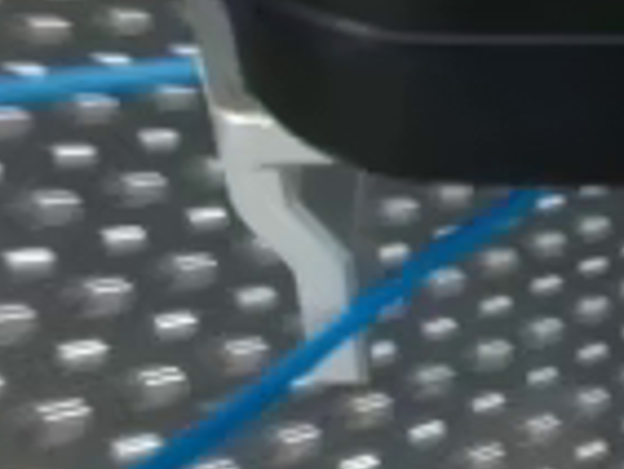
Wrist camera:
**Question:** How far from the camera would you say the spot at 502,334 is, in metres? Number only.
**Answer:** 0.300

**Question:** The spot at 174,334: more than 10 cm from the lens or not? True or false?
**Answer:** true

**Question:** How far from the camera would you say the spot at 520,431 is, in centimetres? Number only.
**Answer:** 28.5

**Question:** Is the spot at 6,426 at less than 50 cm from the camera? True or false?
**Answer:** true

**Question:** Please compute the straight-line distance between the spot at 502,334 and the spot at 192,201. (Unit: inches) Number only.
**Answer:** 3.0

